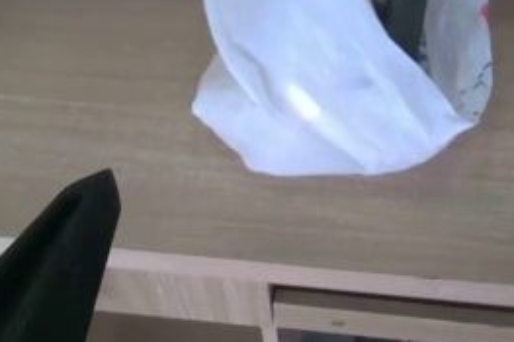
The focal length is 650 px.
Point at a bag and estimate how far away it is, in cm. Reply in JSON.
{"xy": [321, 102], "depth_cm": 43.1}
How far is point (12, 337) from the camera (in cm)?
8.8
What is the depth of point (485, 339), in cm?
53.1
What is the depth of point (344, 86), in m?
0.423
